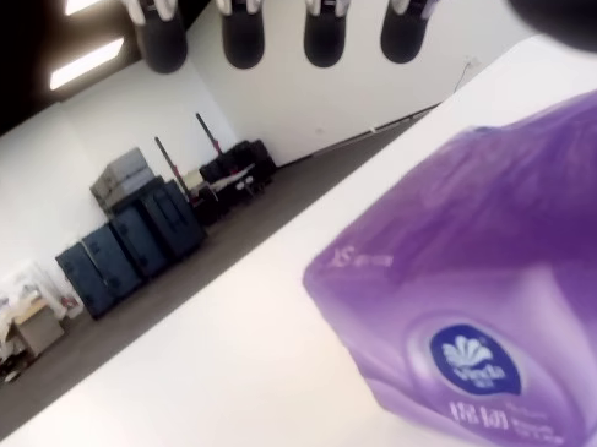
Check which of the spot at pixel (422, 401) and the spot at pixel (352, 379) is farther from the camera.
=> the spot at pixel (352, 379)
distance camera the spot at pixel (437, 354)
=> approx. 13.2 centimetres
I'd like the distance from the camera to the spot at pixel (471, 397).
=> approx. 13.3 centimetres
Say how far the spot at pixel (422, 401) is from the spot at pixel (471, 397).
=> approx. 2.6 centimetres
